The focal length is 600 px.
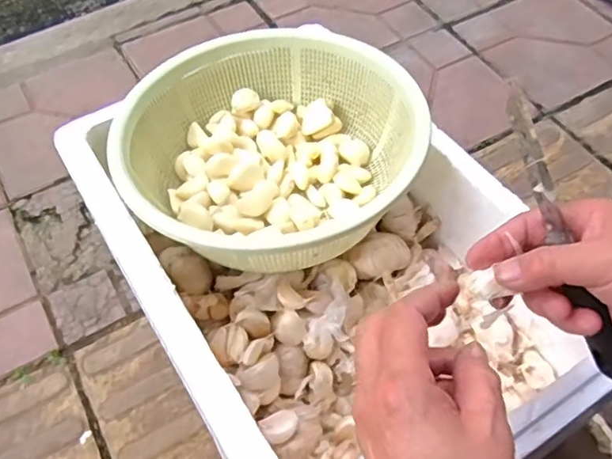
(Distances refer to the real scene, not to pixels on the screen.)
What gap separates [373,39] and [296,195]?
81.7 centimetres

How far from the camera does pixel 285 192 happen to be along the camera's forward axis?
53.8 cm

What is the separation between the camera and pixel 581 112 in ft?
3.67

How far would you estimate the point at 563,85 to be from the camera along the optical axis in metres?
1.15

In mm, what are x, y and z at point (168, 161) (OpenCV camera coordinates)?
(-130, -65, 570)

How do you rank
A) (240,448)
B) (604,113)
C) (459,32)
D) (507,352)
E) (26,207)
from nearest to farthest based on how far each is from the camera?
(240,448), (507,352), (26,207), (604,113), (459,32)

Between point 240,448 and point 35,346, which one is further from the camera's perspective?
point 35,346

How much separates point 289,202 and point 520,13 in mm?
985

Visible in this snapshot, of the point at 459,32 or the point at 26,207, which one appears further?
the point at 459,32

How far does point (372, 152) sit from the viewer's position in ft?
1.86

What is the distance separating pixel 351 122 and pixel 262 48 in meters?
0.11

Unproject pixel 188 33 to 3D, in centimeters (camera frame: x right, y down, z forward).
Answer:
(-24.5, -40.9, 126.1)

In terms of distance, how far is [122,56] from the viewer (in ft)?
4.04

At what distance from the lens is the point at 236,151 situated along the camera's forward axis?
0.56 metres

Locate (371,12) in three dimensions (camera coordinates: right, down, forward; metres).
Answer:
(0.141, -0.466, 1.297)

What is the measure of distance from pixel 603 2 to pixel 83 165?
3.980 ft

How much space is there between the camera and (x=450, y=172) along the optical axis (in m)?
0.51

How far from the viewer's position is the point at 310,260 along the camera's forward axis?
47.1 centimetres

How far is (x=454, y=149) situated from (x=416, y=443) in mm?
310

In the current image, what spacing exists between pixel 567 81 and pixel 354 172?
2.612ft

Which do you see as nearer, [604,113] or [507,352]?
[507,352]

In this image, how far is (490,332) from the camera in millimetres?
514

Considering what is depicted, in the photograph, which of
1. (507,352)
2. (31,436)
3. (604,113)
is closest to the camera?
(507,352)
